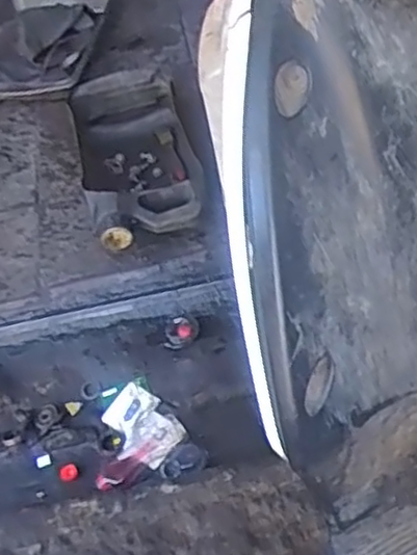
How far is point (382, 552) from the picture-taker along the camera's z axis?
1.750 ft

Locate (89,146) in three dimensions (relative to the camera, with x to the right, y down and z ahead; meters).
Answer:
(-0.203, -0.227, 1.268)

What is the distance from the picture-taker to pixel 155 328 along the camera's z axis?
1.030 m

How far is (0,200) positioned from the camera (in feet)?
3.952

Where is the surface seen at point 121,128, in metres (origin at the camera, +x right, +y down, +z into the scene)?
(-0.150, -0.260, 1.278)

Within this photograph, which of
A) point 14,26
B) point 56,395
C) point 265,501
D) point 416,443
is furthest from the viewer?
point 14,26

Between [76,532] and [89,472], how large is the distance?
3.93 inches

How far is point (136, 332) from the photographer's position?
103.4 cm

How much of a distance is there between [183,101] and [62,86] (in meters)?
0.246

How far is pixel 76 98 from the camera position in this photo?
4.056ft

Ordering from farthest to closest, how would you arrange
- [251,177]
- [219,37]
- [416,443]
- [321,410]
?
[219,37], [416,443], [321,410], [251,177]

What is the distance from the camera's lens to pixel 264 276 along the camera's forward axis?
1.088 feet

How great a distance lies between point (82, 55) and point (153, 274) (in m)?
0.605

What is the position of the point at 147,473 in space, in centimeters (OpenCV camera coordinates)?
(-7.8, 25.3, 89.1)

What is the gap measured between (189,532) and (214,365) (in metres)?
0.238

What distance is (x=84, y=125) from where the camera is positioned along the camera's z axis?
49.66 inches

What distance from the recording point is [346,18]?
323 mm

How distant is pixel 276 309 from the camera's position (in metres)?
0.331

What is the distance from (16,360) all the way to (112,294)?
6.57 inches

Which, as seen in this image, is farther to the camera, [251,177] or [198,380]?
[198,380]

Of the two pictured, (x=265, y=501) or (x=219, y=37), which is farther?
(x=219, y=37)

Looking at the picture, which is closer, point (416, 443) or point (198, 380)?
point (416, 443)

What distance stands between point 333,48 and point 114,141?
96.9cm
